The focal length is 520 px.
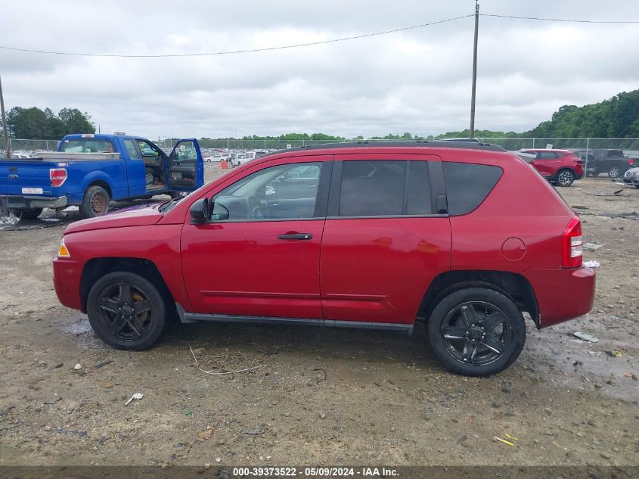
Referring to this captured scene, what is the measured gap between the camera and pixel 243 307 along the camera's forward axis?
429 centimetres

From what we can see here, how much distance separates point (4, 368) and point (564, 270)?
450 cm

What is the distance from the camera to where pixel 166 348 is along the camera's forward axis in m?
4.66

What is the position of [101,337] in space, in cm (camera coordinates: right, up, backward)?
(-194, -87, -459)

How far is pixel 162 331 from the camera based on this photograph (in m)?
4.50

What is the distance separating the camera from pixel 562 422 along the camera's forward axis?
3445 mm

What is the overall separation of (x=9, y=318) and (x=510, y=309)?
4994 millimetres

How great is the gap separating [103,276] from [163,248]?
663 mm

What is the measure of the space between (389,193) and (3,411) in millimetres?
3204

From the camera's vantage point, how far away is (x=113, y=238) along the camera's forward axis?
14.5 feet

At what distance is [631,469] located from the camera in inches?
116

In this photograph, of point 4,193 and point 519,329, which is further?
point 4,193

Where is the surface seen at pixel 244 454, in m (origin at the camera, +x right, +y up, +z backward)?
(-0.45, -1.29, -3.09)

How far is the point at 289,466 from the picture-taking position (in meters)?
2.98

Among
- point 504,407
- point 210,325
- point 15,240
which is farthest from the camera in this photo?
point 15,240

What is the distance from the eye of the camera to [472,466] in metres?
2.99

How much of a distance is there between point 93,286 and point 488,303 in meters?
3.33

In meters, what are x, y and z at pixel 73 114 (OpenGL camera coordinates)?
(-29.90, 15.18, -62.69)

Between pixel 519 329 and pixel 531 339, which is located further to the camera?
pixel 531 339

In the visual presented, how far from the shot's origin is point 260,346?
4699mm

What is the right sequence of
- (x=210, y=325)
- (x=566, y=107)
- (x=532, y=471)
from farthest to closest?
(x=566, y=107) > (x=210, y=325) > (x=532, y=471)

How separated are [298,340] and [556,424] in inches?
89.8
